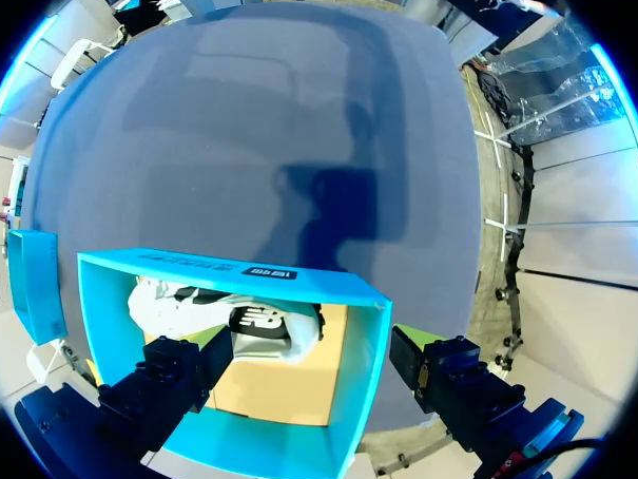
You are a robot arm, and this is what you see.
<question>Depth to the point at column 282, row 125, please. In centimeters, please.</question>
<answer>30.9cm</answer>
<question>What is the true 3D distance from the point at column 475, row 193 to the point at column 290, row 231 in centimeters?</question>
<answer>33.2cm</answer>
<question>Which has the lower depth value, the point at column 290, row 231 or the point at column 255, row 343?</question>
<answer>the point at column 255, row 343</answer>
<question>Work out how far the point at column 261, row 230 is from the camera's viewpoint. In centimeters, please.</question>
<answer>30.7cm</answer>
<question>What margin of depth does the point at column 291, row 191 have over the point at column 313, row 339 in centimeters?</question>
<answer>10.3cm</answer>
